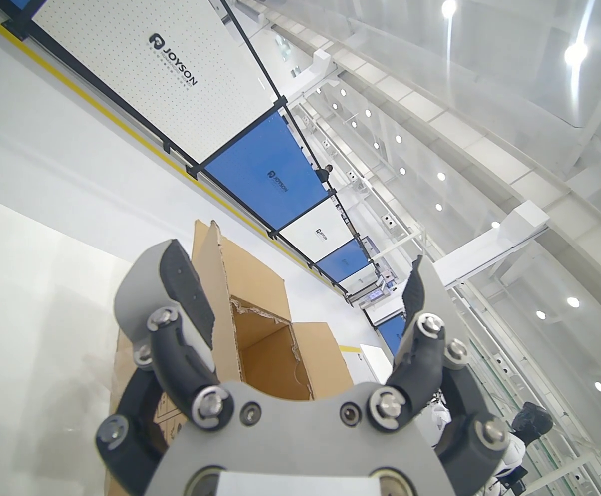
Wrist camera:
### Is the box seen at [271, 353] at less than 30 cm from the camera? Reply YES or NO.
NO

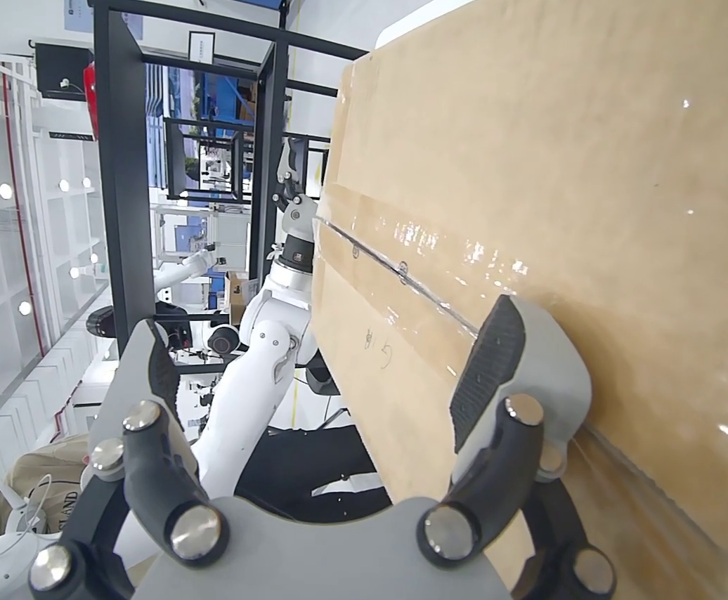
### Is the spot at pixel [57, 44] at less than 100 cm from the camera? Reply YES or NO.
NO

